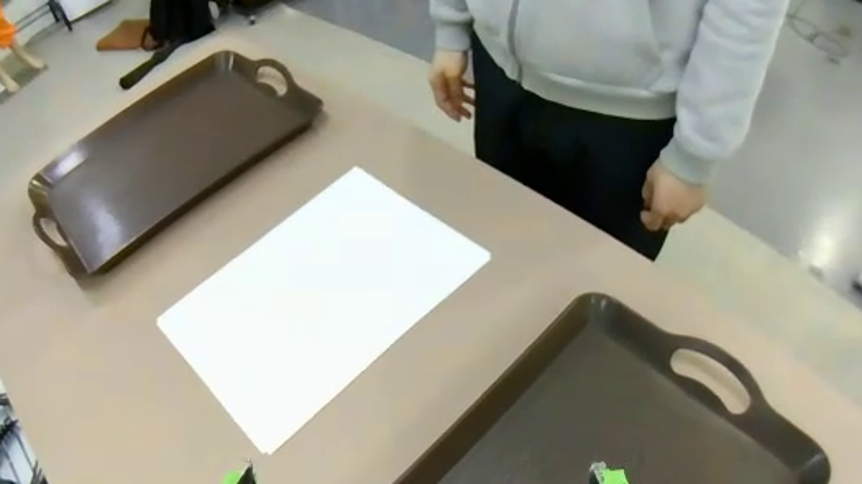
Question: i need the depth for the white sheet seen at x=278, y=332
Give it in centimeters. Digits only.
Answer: 57.6

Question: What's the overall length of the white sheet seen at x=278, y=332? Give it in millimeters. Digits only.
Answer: 294

